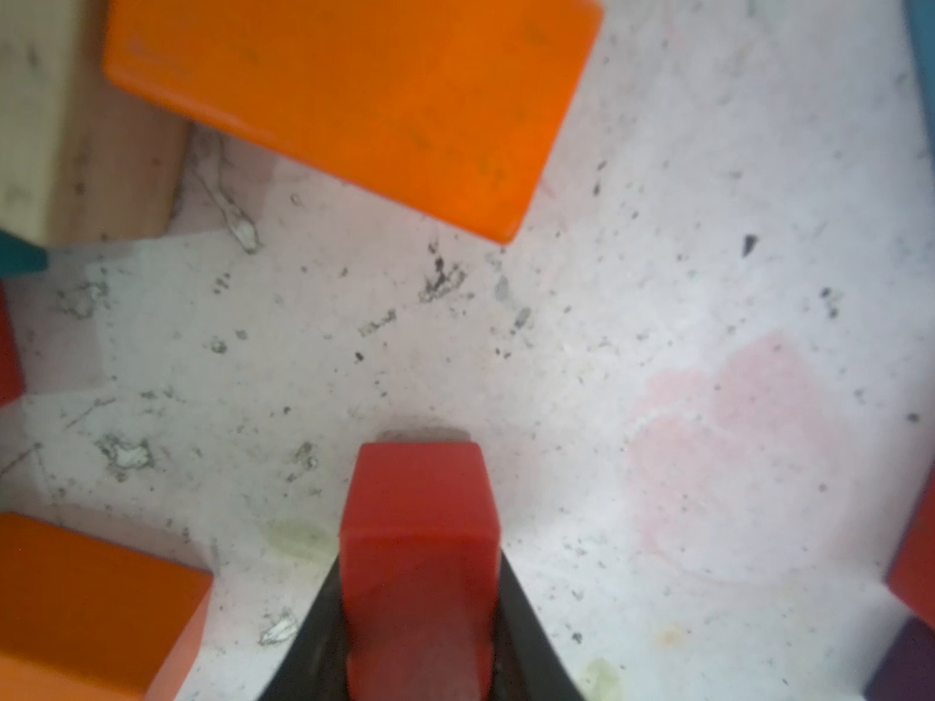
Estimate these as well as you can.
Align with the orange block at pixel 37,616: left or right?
Hmm, left.

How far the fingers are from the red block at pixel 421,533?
My estimate: 3.1 cm.

